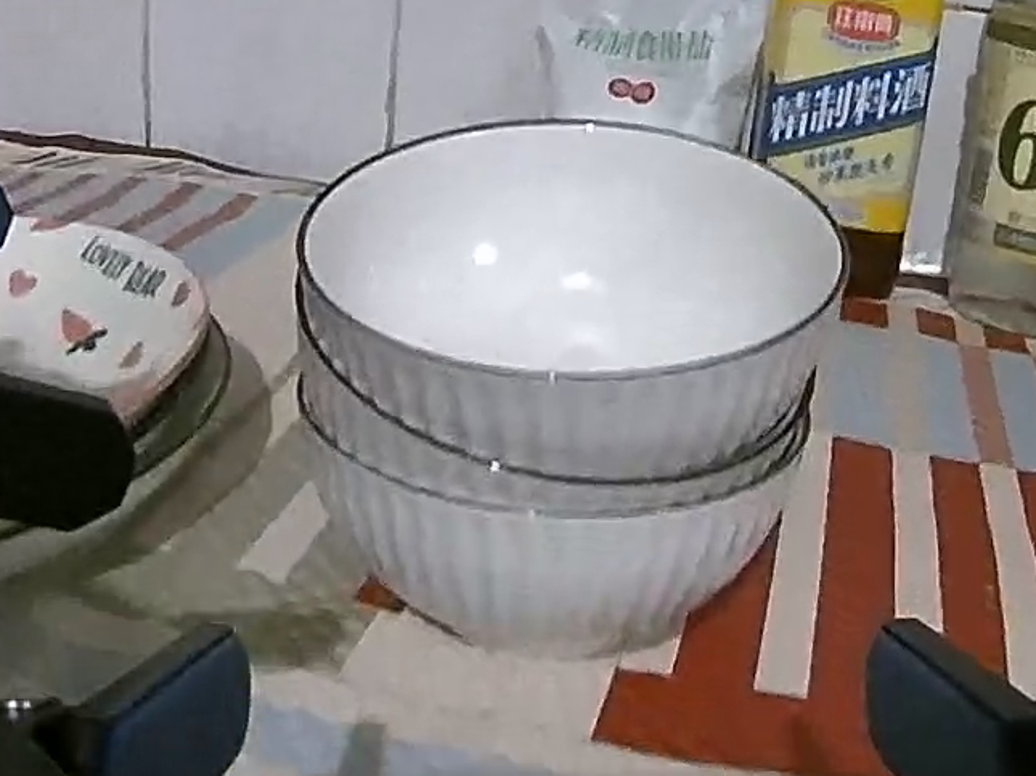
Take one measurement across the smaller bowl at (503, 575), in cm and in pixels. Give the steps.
True span ≈ 9.7 cm
Edge pixels: (326, 508), (761, 543)
Span in pixels = sqrt((761 - 326)^2 + (543 - 508)^2) = 436 px
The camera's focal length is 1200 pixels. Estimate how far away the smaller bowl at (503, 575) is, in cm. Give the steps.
Distance from the camera = focal length * true span / span in pixels = 1200 * 9.7 / 436 = 26.7 cm
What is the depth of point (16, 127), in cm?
68.2
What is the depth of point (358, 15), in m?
0.604
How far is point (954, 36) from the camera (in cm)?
53.3
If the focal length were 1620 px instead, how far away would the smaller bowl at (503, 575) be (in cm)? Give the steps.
Distance from the camera = focal length * true span / span in pixels = 1620 * 9.7 / 436 = 36.0 cm
